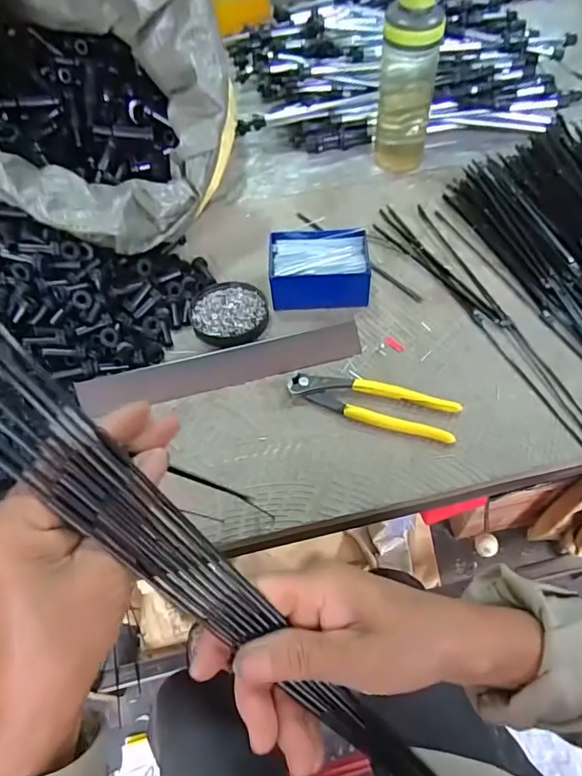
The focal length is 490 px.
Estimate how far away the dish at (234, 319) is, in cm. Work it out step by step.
Edge pixels: (189, 315), (270, 315)
True size across the view ≈ 8.9 cm
Size in the image = 270 - 189 = 81 px
Depth = focal length * true size / size in the image = 490 * 8.9 / 81 = 53.8 cm
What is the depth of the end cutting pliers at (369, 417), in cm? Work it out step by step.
Edge pixels: (289, 394), (454, 436)
True size across the view ≈ 16.4 cm
Size in the image = sqrt((454 - 289)^2 + (436 - 394)^2) = 170 px
Depth = focal length * true size / size in the image = 490 * 16.4 / 170 = 47.3 cm
